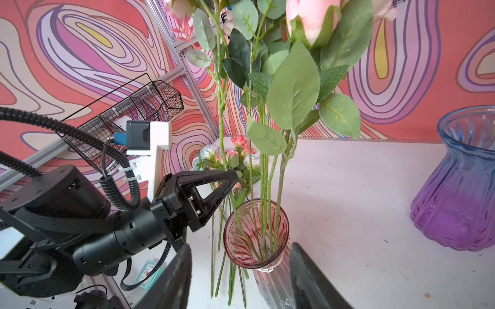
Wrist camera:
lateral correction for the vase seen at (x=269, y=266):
right
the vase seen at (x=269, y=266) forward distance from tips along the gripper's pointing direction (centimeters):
8.6
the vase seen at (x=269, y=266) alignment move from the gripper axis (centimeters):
4.6 right / 15.1 down
